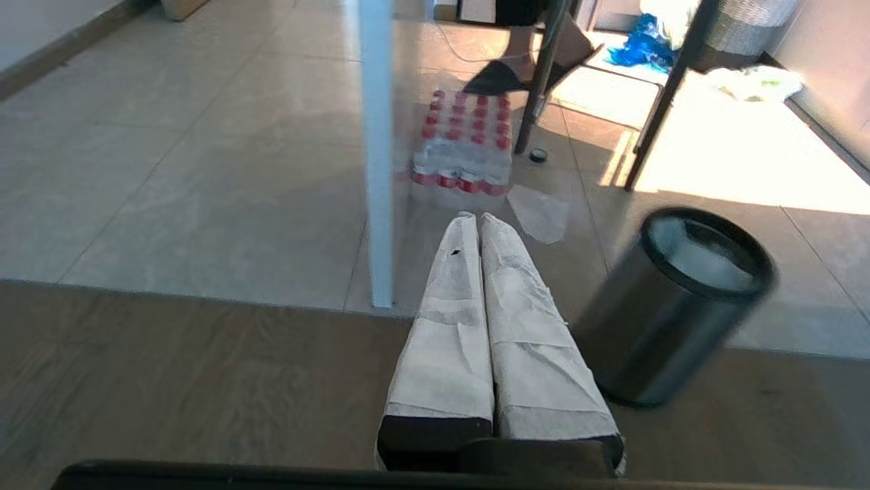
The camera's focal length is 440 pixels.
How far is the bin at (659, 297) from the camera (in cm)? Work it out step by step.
True size ≈ 20.0 cm
Opposite edges: (620, 261), (714, 349)
Apparent size = sqrt((714 - 620)^2 + (349 - 261)^2) = 129 px
Distance = focal length * true size / apparent size = 440 * 20.0 / 129 = 68.2 cm
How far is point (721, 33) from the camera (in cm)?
182.9
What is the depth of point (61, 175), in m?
1.192
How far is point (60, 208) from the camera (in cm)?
110.1
